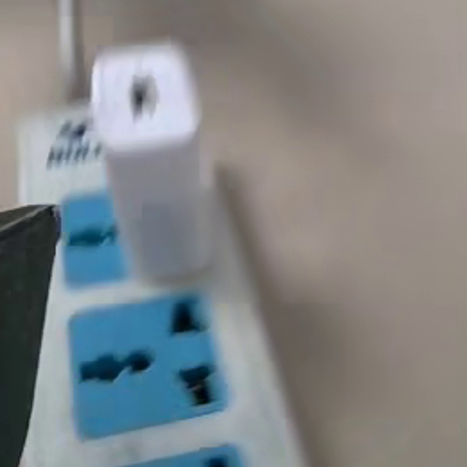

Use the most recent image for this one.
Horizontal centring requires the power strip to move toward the right.
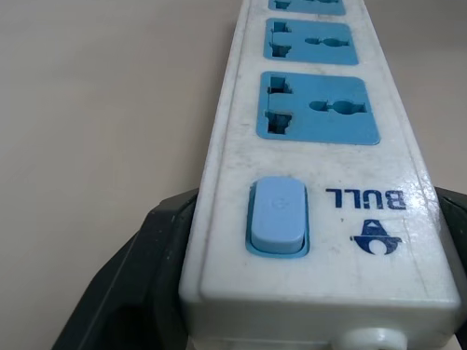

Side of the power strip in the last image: right.
